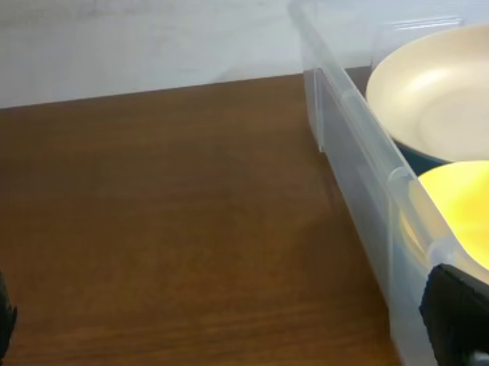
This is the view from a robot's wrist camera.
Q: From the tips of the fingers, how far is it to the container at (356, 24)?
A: Measured from the fingertips, the container at (356, 24) is 402mm away.
